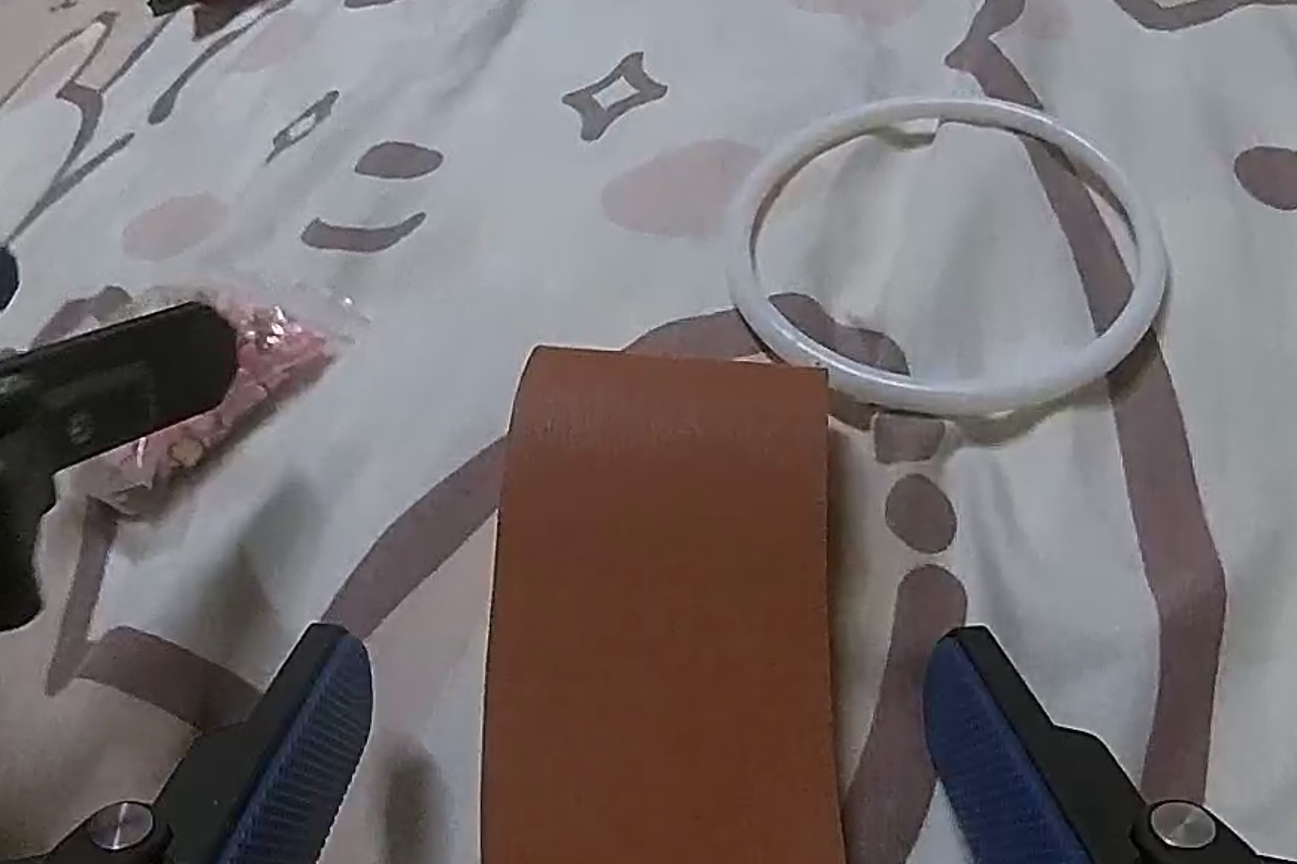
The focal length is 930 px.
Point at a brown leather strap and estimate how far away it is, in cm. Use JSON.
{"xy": [663, 791], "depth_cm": 10.2}
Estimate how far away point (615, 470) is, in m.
0.123
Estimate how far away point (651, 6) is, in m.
0.248
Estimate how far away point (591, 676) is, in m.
0.110
